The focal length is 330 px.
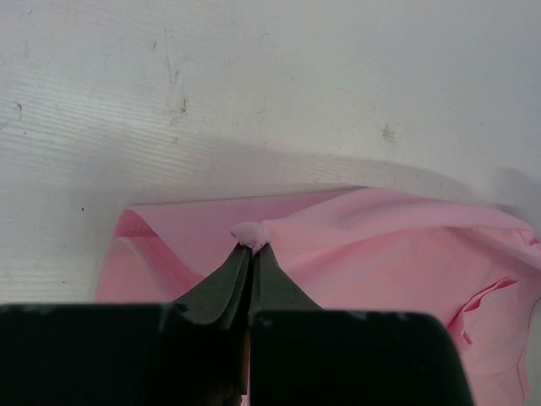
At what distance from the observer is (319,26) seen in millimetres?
268

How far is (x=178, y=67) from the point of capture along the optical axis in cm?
22.7

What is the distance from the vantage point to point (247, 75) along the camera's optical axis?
0.815 ft

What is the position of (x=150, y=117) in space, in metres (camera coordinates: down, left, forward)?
(-0.060, 0.080, 0.224)

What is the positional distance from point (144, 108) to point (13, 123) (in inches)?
2.92

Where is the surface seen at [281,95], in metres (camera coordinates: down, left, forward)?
(-0.088, -0.010, 0.263)

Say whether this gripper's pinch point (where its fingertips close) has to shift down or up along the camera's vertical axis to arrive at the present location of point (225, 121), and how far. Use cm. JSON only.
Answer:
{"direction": "up", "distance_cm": 8.0}

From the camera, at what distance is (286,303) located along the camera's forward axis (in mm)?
78

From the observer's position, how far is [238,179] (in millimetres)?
257

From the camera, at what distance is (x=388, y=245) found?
12.95 inches

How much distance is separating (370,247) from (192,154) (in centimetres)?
18.8

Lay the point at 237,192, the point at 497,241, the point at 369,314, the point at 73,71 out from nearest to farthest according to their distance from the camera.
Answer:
the point at 369,314, the point at 73,71, the point at 237,192, the point at 497,241

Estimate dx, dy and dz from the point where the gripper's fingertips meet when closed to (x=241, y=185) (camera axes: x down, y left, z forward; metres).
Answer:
(-0.034, 0.016, 0.109)

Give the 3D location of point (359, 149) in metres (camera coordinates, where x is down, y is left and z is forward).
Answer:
(-0.052, -0.083, 0.303)

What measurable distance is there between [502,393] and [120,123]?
0.574 m

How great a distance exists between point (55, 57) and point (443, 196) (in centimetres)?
36.6

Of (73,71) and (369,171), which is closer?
(73,71)

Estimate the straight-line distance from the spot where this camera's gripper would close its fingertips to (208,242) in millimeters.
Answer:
100

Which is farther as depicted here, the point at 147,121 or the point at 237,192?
the point at 237,192

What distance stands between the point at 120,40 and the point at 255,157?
11.9 cm

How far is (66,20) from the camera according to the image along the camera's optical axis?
196 mm

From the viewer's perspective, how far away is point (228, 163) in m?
0.252

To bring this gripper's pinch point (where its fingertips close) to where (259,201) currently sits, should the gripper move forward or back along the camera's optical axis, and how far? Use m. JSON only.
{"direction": "forward", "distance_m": 0.116}

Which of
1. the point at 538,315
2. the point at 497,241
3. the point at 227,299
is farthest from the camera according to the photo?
the point at 538,315

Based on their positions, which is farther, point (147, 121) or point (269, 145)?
point (269, 145)

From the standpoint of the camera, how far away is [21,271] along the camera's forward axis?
0.204 metres
